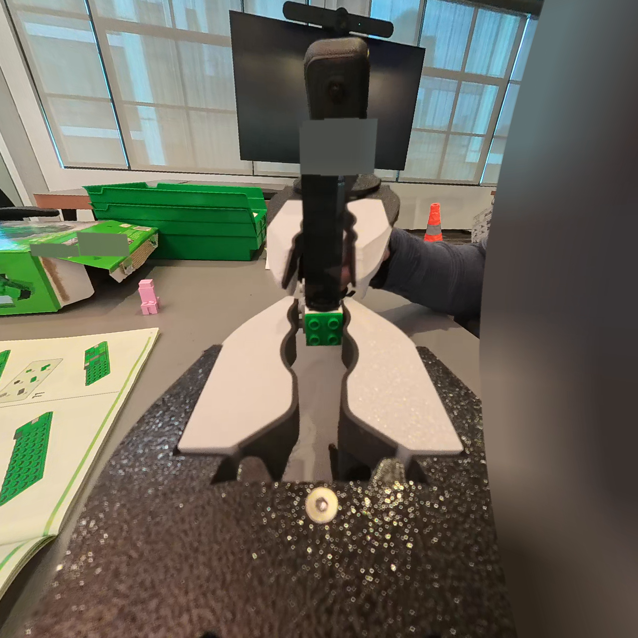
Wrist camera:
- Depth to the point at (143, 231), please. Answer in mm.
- Its depth is about 458 millimeters.
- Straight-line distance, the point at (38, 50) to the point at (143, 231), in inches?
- About 171.0 inches, straight-line.
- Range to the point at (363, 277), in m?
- The depth is 0.145 meters.
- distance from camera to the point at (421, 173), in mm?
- Roughly 3943 millimeters.
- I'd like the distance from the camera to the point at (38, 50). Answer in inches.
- Its depth is about 108.6 inches.
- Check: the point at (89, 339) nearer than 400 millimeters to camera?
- yep
